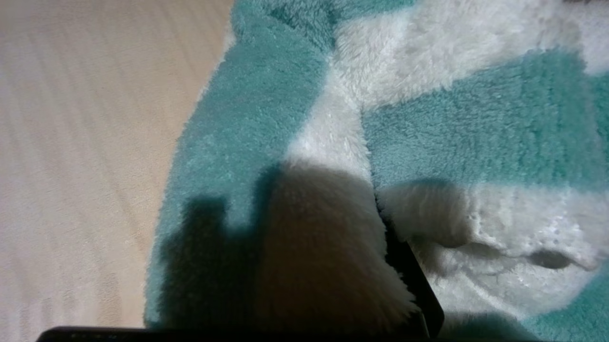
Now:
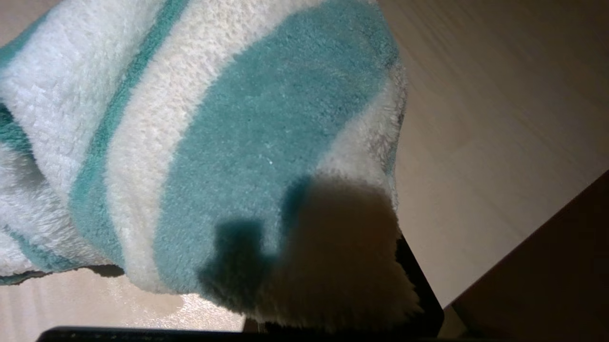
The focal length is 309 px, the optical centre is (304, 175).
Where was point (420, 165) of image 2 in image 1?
out of view
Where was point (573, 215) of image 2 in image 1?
out of view
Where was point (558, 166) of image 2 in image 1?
out of view
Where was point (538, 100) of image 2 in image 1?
out of view
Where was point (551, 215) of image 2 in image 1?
out of view
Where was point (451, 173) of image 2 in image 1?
out of view
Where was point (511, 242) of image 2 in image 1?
out of view
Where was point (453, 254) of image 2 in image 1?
out of view
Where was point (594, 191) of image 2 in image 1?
out of view
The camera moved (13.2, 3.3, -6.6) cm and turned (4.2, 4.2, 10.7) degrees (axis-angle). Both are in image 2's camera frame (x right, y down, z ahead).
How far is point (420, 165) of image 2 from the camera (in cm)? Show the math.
In image 1: out of view, so can't triangulate
Depth: about 20.5 cm
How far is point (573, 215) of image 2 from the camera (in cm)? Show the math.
In image 1: out of view, so can't triangulate
Depth: about 20.0 cm
